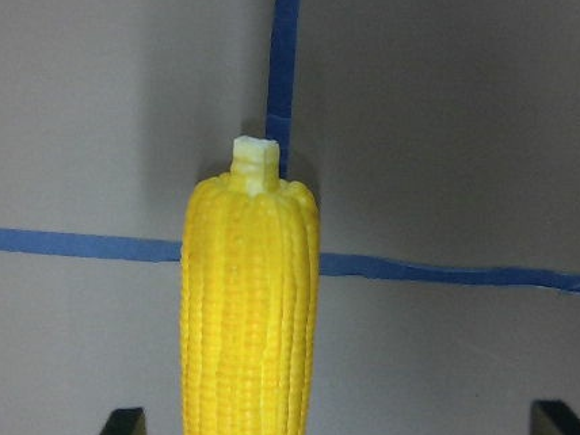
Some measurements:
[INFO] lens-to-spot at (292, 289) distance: 8.7in
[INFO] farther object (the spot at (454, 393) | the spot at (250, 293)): the spot at (454, 393)
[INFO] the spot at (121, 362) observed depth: 10.8in
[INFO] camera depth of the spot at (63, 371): 10.9in
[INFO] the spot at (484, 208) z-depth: 10.3in
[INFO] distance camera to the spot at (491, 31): 9.7in
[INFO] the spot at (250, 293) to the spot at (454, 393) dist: 4.6in
